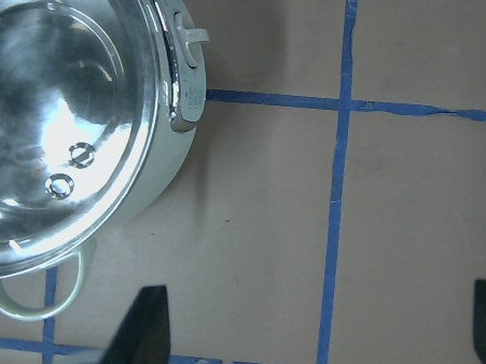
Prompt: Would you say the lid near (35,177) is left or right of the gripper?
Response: left

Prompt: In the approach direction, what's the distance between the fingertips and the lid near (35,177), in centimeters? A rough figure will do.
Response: 23 centimeters

